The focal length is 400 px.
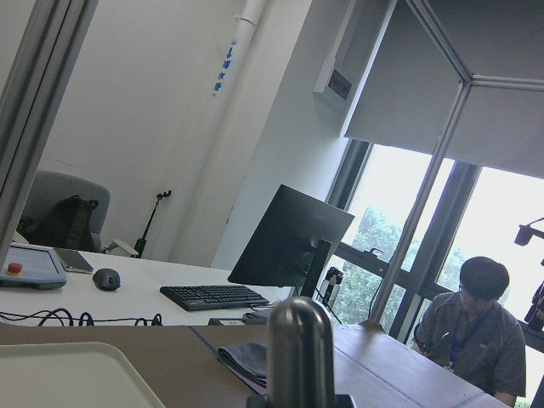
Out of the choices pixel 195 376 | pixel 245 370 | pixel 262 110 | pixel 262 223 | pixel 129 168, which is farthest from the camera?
pixel 129 168

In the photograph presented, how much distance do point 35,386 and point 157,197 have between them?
250.9 centimetres

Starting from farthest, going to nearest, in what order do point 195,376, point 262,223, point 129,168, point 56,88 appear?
point 129,168, point 262,223, point 195,376, point 56,88

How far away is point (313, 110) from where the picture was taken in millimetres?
2759

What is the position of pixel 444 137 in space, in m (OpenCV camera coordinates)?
(0.580, -0.233, 1.337)

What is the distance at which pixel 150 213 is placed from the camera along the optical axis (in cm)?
294.0

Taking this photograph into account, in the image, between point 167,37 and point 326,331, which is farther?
point 167,37

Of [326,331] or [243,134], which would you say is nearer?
[326,331]

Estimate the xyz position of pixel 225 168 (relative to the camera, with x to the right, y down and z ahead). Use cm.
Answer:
(-30.8, -24.8, 260.5)

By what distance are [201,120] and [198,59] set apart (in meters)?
0.478

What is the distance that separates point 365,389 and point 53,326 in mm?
617

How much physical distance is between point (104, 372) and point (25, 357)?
4.05 inches

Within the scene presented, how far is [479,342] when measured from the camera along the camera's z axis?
1.910m

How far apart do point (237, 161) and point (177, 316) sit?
5.152 feet

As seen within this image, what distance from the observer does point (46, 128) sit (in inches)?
20.43

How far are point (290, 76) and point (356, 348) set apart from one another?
1.880 m

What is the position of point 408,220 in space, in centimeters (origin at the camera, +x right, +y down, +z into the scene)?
(47.2, 5.0, 137.3)

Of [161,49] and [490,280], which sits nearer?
[490,280]

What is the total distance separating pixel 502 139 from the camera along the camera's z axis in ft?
7.705

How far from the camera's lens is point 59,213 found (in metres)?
1.836

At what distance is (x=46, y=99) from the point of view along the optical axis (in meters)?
0.510

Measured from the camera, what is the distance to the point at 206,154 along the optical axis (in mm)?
2710

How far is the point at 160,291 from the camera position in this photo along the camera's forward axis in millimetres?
1244
